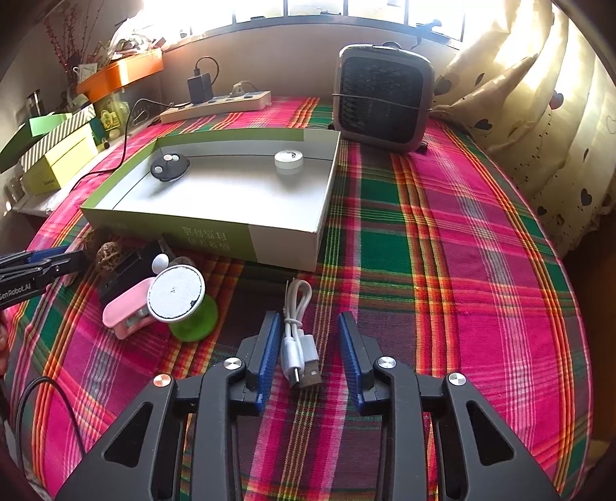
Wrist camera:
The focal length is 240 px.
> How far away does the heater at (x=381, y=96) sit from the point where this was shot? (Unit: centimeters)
about 21.1 cm
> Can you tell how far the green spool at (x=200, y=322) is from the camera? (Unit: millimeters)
about 121 mm
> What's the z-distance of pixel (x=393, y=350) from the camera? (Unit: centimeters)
about 11.7 cm
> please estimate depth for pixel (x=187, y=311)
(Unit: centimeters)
about 10.0 cm
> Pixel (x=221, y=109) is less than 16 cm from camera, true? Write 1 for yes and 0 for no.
0
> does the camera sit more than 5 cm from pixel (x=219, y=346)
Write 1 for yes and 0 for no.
1
